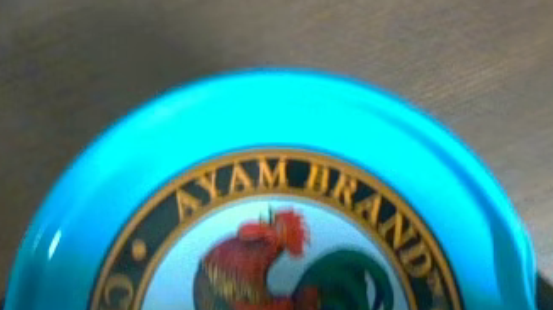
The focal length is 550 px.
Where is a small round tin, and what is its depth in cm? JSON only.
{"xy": [277, 249], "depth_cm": 7.1}
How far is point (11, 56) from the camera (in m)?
0.164
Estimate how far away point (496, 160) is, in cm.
15.3
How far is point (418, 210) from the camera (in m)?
0.071
